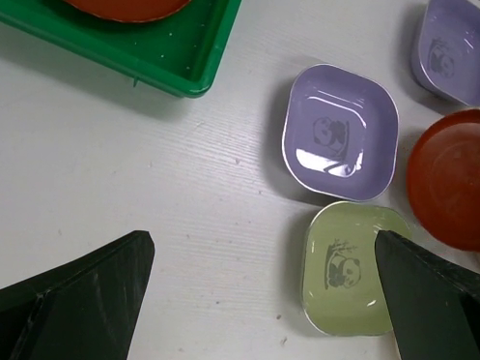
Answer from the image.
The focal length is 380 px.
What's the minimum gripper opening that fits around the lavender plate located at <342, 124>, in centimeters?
approximately 13.7 cm

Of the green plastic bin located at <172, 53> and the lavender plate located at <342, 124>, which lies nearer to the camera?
the green plastic bin

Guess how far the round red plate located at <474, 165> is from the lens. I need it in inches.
approximately 18.3 in

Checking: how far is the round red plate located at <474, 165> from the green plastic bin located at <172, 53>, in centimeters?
approximately 37.6 cm

